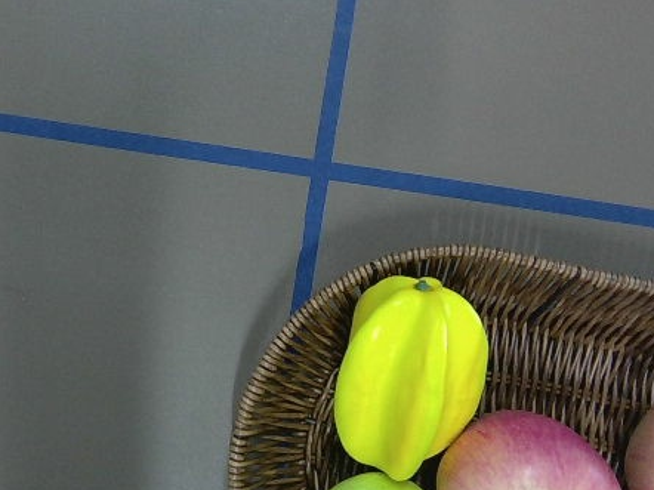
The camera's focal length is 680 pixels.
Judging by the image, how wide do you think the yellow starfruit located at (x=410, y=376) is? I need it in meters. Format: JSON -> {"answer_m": 0.072}
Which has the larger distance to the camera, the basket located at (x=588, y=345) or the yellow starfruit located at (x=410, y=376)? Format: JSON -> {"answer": "basket"}
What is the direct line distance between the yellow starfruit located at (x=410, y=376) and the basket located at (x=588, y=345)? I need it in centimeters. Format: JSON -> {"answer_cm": 13.0}
